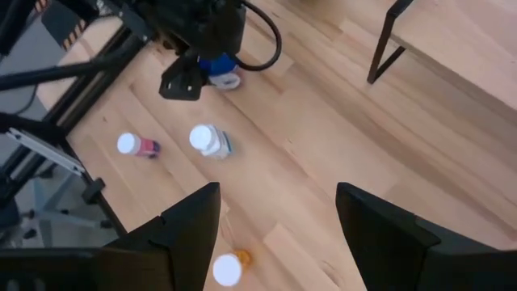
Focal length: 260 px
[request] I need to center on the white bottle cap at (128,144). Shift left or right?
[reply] Left
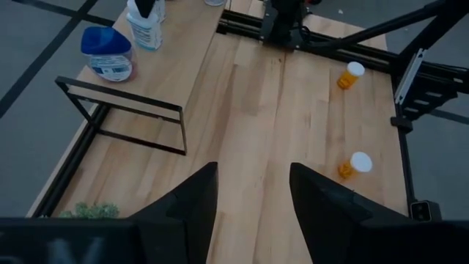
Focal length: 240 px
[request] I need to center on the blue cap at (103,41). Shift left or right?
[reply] Left
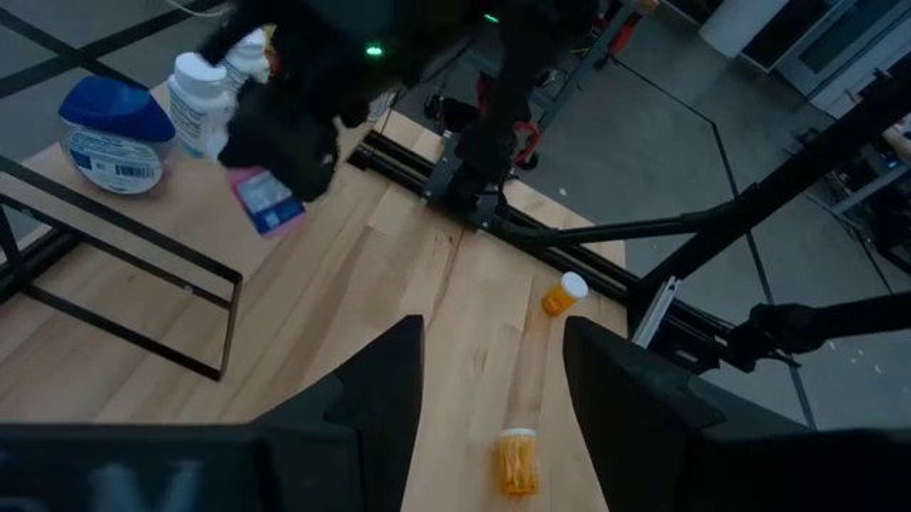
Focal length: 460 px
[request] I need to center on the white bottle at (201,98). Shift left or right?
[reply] Left
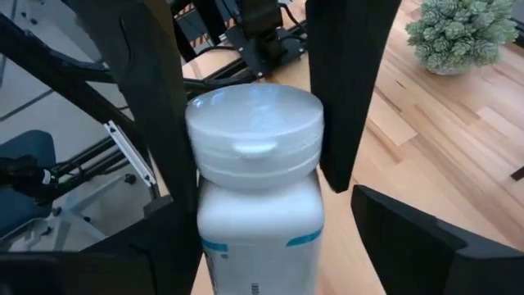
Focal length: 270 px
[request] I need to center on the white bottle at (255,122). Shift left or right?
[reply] Left
